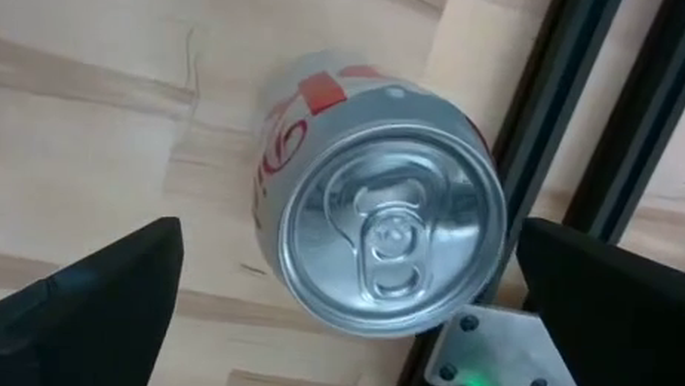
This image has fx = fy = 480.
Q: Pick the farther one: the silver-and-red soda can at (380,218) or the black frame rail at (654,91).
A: The black frame rail.
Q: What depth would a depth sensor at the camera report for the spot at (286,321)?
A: 26.4 centimeters.
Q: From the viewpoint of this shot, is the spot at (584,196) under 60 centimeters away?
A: Yes.
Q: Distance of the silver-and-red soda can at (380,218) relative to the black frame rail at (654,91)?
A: 18.9 centimeters.
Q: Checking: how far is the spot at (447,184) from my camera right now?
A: 11.6 centimeters.
